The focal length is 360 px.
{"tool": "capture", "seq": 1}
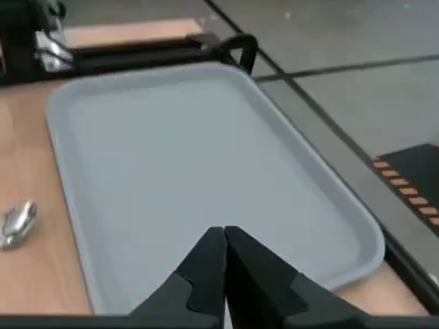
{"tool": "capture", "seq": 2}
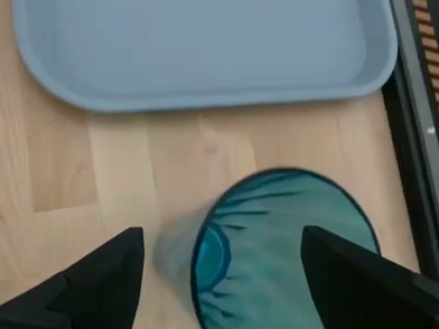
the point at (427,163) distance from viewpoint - 14.6 inches.
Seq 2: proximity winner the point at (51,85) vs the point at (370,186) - The point at (51,85).
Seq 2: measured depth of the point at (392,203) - 14.4 inches.
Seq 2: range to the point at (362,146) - 14.4 inches.
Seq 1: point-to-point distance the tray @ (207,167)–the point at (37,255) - 9.6 inches.
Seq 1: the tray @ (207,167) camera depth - 20.0 inches.
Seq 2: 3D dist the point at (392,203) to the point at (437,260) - 2.6 inches.
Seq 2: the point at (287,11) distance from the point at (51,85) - 9.1 inches.
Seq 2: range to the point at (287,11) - 14.2 inches.
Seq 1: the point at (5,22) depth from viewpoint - 19.6 inches.
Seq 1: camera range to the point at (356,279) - 15.8 inches.
